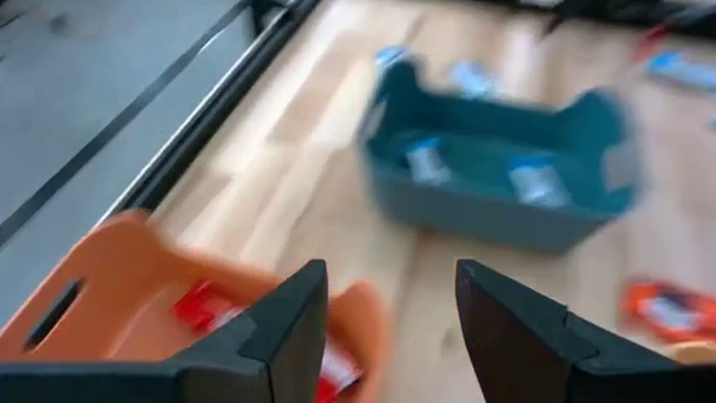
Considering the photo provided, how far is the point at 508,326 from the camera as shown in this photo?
77mm

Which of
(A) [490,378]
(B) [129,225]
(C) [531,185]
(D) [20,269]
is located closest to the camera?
(A) [490,378]

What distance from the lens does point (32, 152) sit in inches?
62.70

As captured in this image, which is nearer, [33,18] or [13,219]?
[13,219]

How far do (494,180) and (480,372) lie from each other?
0.31 metres

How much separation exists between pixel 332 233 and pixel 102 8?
256.6 cm

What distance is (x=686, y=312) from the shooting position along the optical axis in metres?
0.29

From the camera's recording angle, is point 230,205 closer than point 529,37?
Yes

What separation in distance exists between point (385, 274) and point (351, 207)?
7.2cm

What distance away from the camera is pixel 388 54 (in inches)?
19.75

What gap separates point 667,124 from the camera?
0.43m

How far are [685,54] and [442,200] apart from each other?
434 mm

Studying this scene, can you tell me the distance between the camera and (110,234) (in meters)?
0.26

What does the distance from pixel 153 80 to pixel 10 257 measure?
929 mm

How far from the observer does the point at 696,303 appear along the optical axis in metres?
0.29

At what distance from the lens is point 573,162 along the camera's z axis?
37.4cm

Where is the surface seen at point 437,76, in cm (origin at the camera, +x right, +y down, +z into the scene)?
(9.3, -14.7, 48.1)

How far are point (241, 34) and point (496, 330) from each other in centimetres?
223.7

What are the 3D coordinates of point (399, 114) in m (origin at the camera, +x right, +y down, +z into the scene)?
(0.040, -0.083, 0.391)

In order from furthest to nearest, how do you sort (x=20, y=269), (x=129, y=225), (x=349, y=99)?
(x=20, y=269)
(x=349, y=99)
(x=129, y=225)

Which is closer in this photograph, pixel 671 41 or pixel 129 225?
pixel 129 225

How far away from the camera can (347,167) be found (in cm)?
39.7

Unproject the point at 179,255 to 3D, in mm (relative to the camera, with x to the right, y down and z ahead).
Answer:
(-124, 38, 284)
